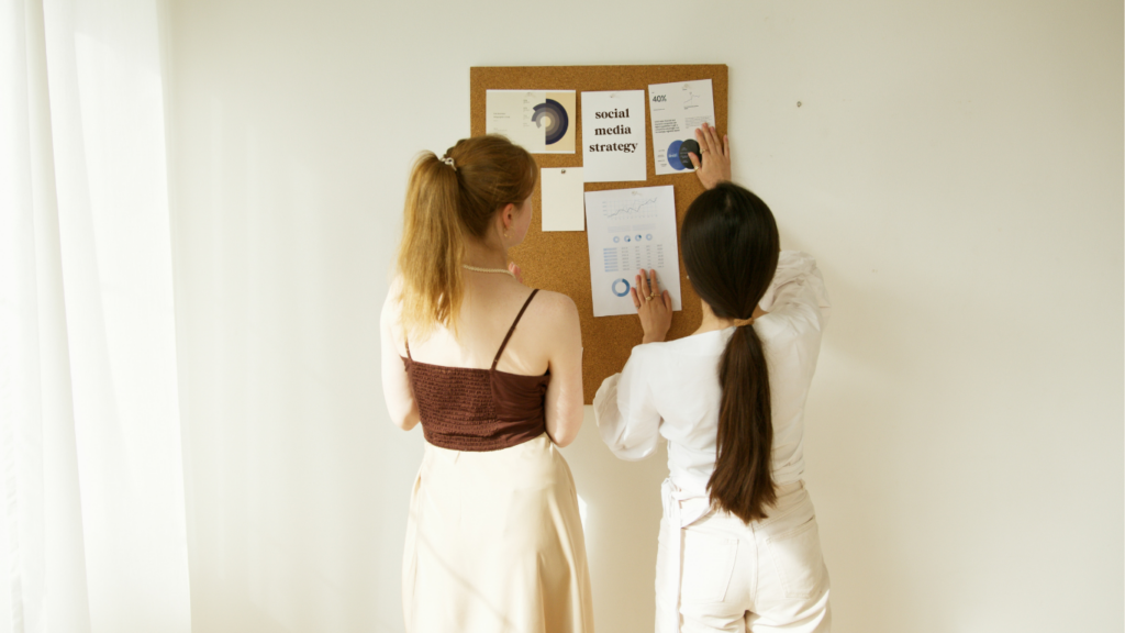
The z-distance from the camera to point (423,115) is 5.5 ft.
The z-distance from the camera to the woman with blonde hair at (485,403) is 4.2 ft.
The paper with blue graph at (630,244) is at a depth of 5.6 ft.
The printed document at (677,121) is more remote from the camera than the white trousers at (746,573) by 1.3 ft.
